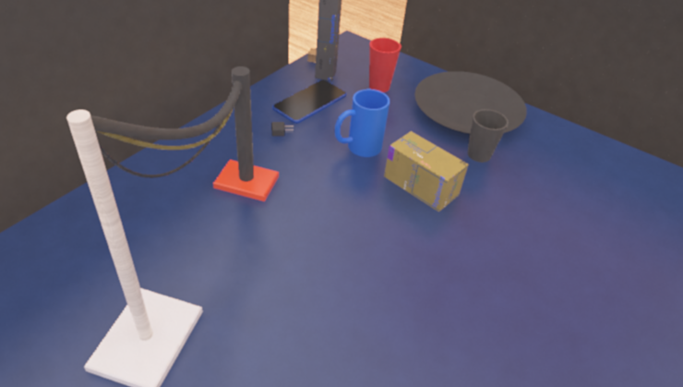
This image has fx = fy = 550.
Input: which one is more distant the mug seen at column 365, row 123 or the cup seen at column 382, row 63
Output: The cup.
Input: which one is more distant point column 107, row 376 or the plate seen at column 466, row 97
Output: The plate seen at column 466, row 97.
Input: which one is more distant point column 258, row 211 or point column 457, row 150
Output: Point column 457, row 150.
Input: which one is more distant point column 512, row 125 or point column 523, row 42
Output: Point column 523, row 42.
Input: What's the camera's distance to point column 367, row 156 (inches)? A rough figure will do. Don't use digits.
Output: Forty-one inches.
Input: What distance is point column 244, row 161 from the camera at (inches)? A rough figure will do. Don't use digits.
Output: Thirty-six inches.
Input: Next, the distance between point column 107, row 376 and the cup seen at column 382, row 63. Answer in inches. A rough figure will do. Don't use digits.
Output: Thirty-one inches.
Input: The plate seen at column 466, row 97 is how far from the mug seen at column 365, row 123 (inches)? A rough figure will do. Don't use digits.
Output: Thirteen inches.
